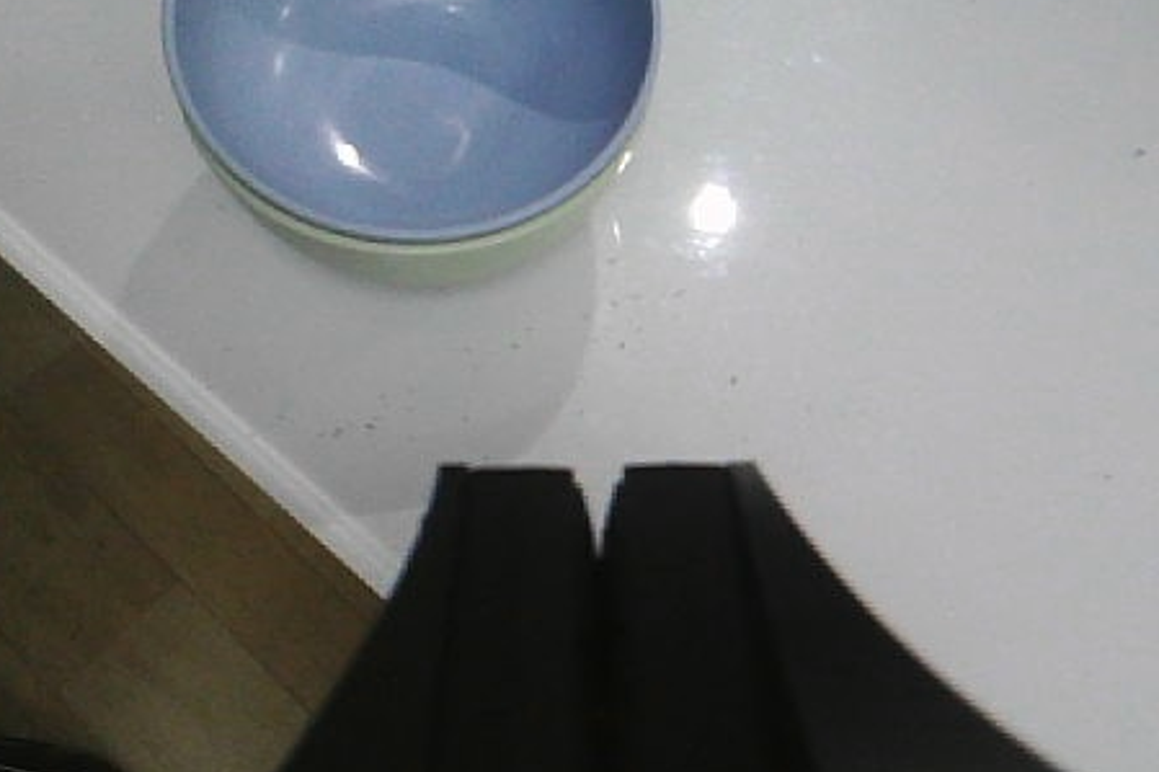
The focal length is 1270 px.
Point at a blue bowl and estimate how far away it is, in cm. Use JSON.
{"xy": [414, 16], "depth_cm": 40.7}
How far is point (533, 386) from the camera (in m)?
0.371
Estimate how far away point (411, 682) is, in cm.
8.4
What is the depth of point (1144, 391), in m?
0.385
